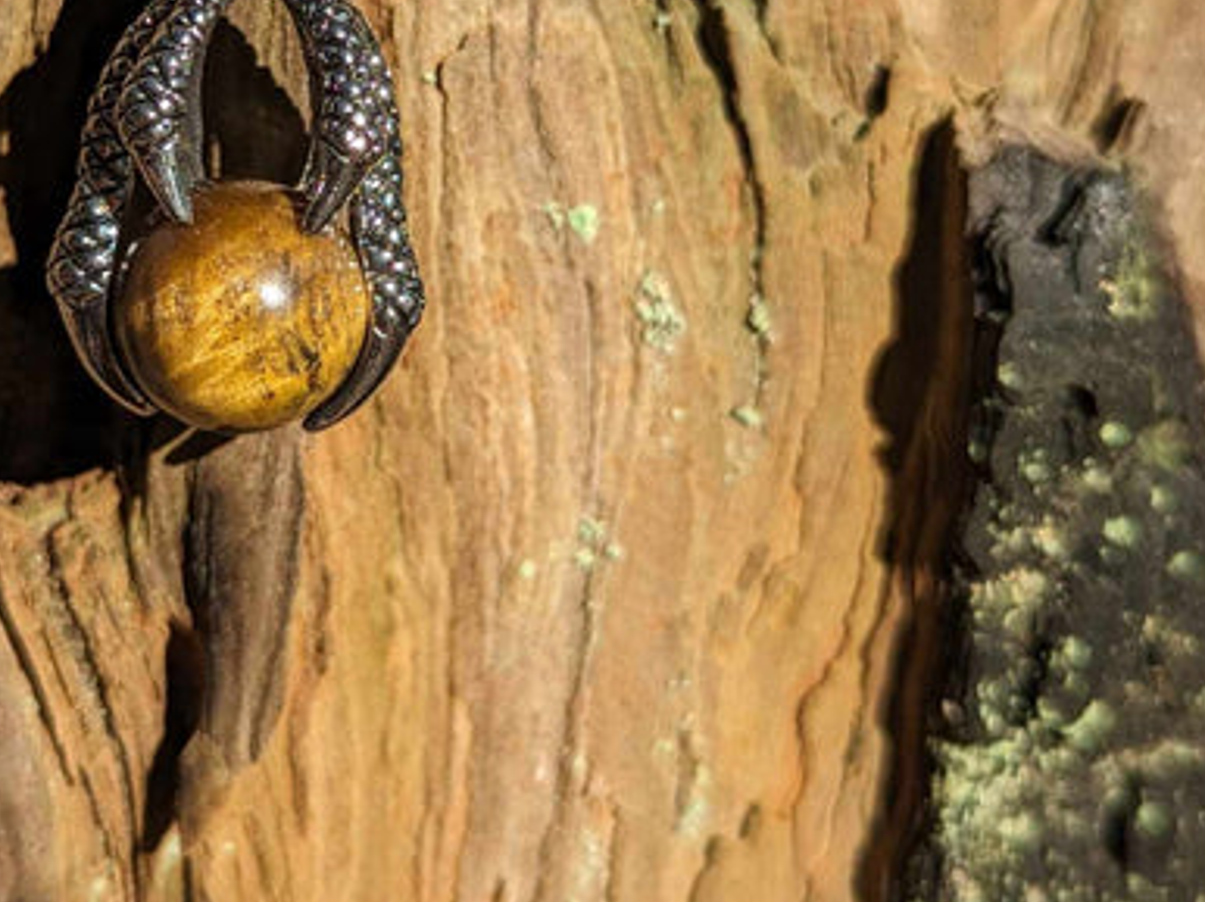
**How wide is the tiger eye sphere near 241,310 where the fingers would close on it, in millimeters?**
16 millimeters.

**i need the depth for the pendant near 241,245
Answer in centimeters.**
16 centimeters.

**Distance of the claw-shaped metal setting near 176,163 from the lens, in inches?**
6 inches.

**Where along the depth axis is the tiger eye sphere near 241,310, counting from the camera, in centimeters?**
16 centimeters.

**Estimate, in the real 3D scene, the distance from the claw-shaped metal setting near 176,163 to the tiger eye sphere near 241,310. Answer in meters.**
0.01 meters.

